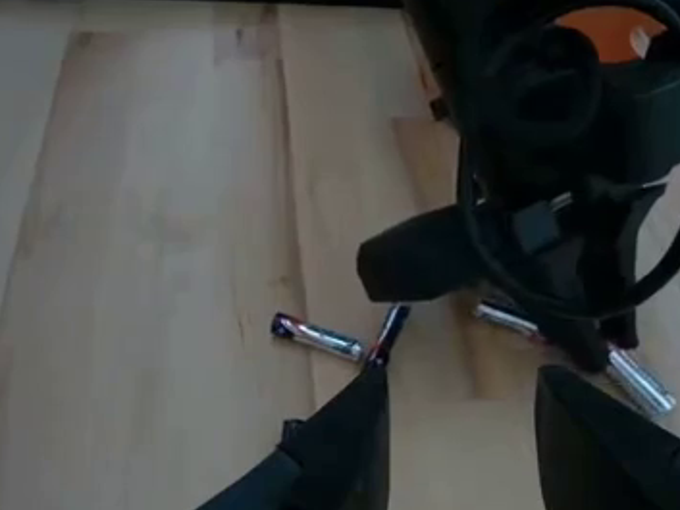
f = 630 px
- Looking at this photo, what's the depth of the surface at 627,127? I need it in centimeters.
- About 21.8 cm.
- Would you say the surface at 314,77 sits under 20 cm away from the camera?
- No.
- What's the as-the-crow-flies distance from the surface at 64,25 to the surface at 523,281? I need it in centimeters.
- About 35.6 cm.
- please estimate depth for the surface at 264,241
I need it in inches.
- About 13.1 in.
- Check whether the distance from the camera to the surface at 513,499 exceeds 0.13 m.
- Yes.
